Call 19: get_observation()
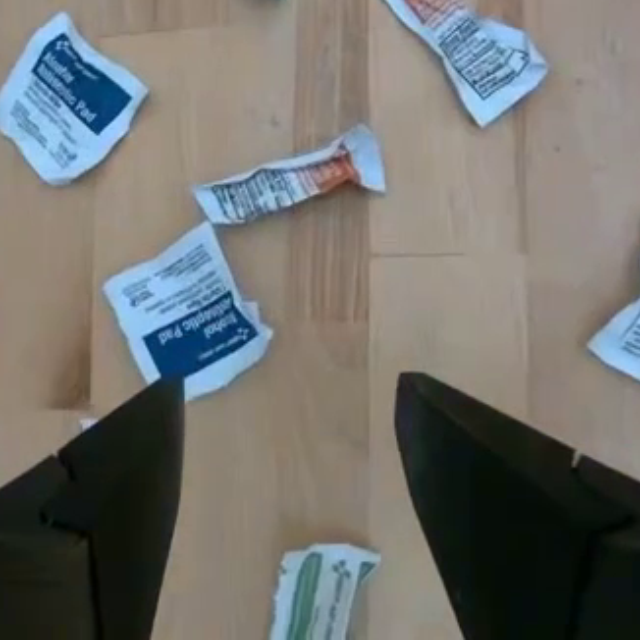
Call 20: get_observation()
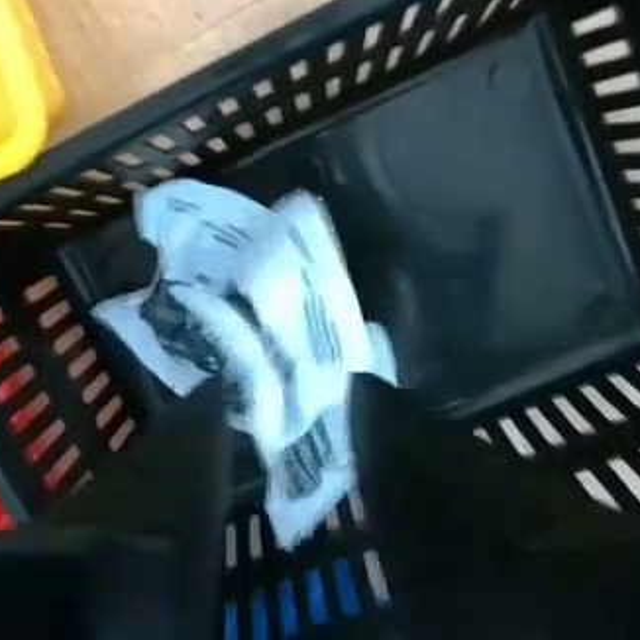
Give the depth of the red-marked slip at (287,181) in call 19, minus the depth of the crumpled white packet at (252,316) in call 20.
62 millimetres
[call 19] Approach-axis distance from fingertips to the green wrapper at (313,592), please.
56 millimetres
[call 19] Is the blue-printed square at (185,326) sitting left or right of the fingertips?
left
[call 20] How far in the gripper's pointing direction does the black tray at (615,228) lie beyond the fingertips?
48 millimetres
